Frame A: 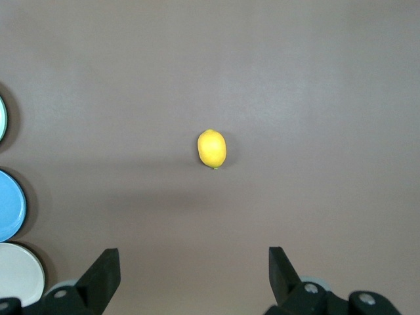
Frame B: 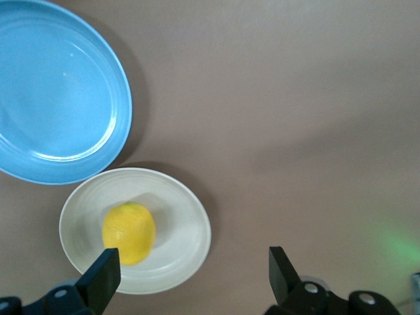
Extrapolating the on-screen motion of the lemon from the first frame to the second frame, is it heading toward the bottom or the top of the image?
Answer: The bottom
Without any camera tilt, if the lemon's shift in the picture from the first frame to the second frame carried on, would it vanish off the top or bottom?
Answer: Bottom
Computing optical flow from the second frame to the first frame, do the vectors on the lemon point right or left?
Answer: Right
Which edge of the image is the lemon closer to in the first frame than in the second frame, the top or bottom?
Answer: Top
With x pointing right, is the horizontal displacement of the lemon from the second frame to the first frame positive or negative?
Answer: Positive
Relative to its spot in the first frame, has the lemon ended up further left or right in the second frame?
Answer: Left
